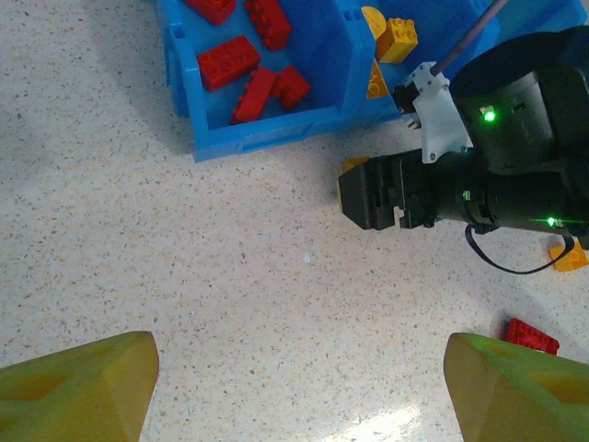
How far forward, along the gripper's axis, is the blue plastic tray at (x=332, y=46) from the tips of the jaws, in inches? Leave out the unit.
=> 11.5
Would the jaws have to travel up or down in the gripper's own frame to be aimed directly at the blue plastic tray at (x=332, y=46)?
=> up
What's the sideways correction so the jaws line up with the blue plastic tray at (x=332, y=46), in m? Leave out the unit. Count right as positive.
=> 0.028
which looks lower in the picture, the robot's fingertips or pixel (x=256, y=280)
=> the robot's fingertips
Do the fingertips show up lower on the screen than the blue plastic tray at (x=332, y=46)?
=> yes
